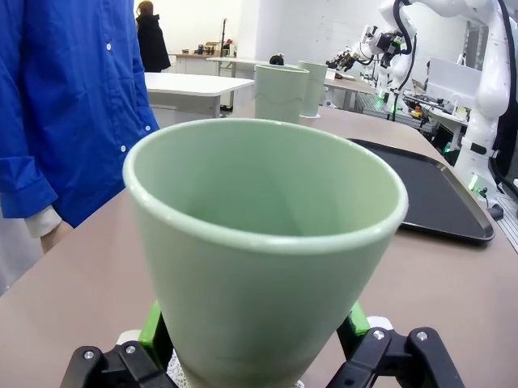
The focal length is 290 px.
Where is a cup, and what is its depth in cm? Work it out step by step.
Position in the image: (281, 85)
Endpoints: (256, 89), (303, 96)
Size in the image = √((303 - 256)² + (96 - 89)²) = 48 px
Real size ≈ 7.5 cm
Distance from the camera = focal length × real size / size in the image = 290 × 7.5 / 48 = 45.3 cm
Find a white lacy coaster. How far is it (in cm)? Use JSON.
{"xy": [175, 372], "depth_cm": 16.9}
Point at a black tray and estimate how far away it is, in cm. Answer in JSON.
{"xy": [443, 209], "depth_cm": 41.3}
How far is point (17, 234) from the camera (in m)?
1.423
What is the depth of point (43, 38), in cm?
34.2
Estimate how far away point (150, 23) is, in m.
3.276
